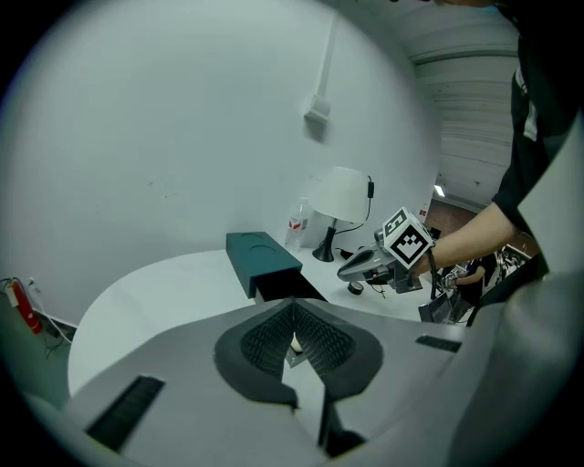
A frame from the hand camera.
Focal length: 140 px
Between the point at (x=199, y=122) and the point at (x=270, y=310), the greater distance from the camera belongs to the point at (x=199, y=122).
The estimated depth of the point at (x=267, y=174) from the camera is 46.1 cm.
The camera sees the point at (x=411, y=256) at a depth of 18.9 cm.
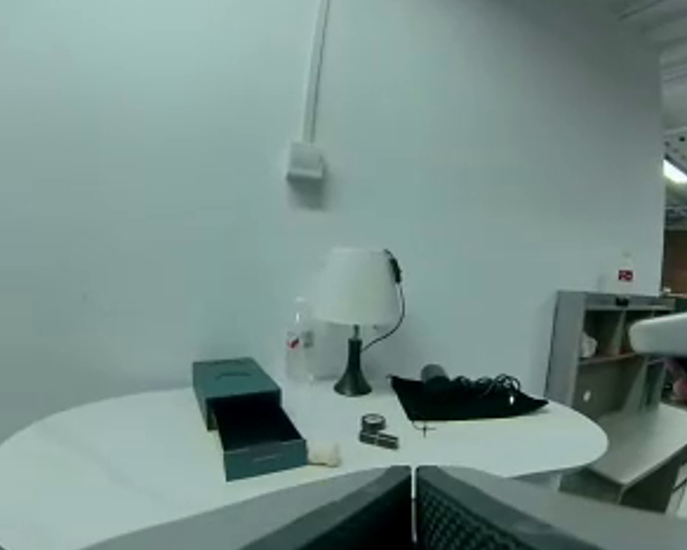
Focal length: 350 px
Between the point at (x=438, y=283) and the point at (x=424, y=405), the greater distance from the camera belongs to the point at (x=438, y=283).
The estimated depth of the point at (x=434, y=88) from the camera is 102.2 cm.
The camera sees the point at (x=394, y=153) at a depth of 99.7 cm.
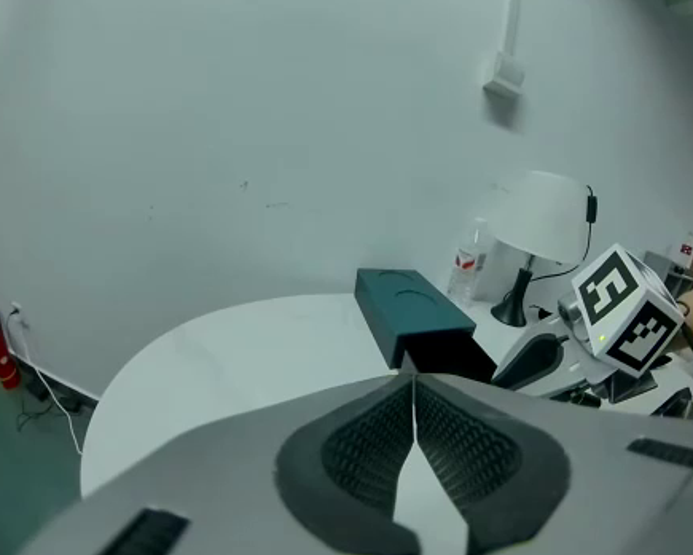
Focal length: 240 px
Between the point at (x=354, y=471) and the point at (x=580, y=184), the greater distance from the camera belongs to the point at (x=580, y=184).
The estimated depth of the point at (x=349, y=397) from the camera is 9.1 cm.
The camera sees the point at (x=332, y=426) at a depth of 7.1 cm.
